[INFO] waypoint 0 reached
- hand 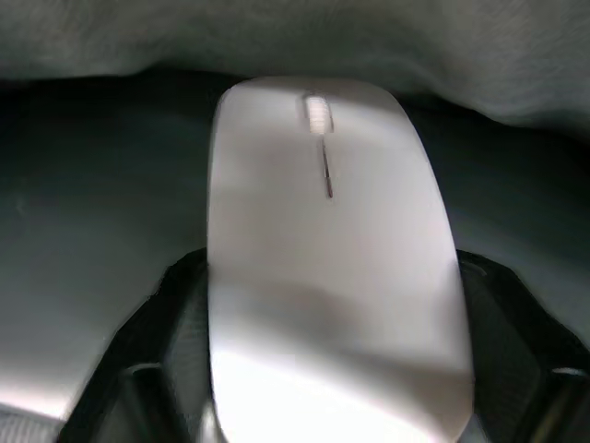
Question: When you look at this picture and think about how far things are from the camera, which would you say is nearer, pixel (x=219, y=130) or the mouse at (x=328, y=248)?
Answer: mouse at (x=328, y=248)

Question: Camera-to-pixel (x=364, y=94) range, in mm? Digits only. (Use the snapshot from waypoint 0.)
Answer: 114

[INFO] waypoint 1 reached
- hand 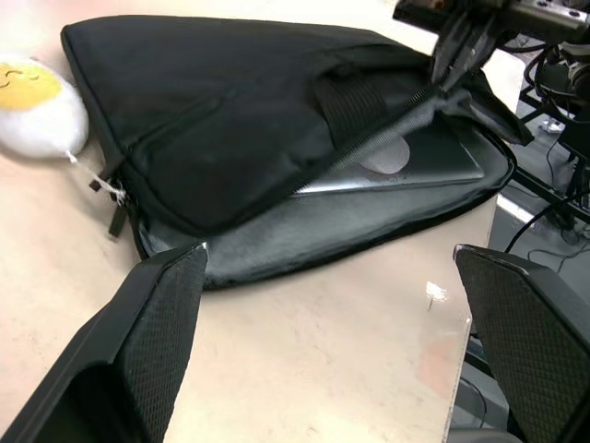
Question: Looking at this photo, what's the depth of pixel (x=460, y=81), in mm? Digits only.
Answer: 246

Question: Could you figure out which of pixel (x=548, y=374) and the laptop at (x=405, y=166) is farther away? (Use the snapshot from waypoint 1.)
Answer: laptop at (x=405, y=166)

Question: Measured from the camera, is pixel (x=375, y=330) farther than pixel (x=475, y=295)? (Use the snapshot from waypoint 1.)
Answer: Yes.

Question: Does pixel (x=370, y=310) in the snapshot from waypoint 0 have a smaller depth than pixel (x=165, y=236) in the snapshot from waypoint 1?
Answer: Yes.

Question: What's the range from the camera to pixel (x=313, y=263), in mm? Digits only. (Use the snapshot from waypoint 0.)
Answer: 80

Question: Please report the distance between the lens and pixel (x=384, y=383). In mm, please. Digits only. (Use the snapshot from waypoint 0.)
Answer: 71

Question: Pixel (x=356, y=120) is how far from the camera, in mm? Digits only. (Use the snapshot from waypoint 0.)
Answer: 103

